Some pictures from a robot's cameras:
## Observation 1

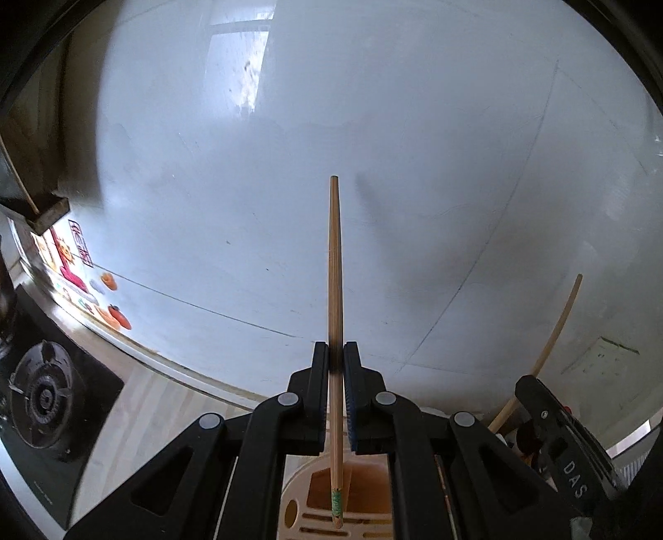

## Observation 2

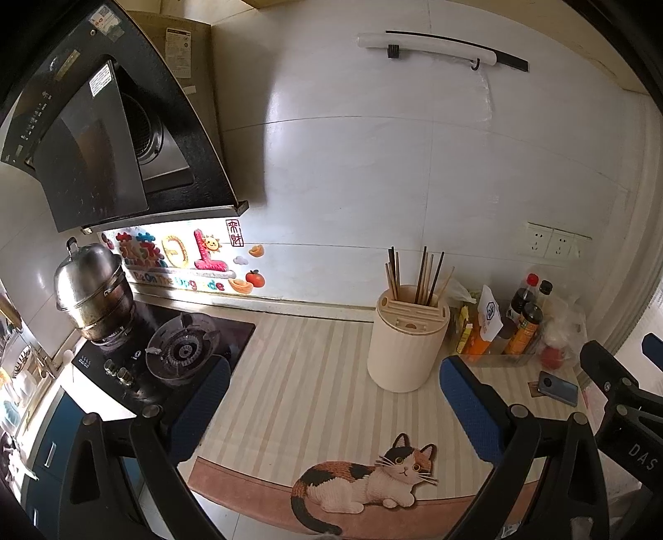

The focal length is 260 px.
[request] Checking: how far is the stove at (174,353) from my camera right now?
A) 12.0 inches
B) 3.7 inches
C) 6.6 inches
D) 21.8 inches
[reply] D
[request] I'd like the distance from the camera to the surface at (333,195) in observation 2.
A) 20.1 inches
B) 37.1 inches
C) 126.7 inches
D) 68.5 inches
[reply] A
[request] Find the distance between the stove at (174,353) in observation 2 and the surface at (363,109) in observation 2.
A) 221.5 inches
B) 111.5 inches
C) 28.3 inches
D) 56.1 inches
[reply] C
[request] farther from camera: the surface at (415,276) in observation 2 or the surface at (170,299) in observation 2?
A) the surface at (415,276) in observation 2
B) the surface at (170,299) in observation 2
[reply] B
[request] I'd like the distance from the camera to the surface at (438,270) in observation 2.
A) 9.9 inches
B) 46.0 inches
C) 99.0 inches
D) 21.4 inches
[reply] D
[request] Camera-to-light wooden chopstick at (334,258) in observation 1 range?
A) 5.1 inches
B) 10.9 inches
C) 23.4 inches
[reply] A
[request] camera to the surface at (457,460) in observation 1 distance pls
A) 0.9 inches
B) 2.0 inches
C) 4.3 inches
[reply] B
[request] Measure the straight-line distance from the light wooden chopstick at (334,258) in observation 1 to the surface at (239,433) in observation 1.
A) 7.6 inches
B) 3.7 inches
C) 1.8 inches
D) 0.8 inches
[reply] B
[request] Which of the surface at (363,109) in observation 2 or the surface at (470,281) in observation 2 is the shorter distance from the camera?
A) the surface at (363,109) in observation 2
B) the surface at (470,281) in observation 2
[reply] A
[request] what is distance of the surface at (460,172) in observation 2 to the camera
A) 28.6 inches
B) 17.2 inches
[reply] B
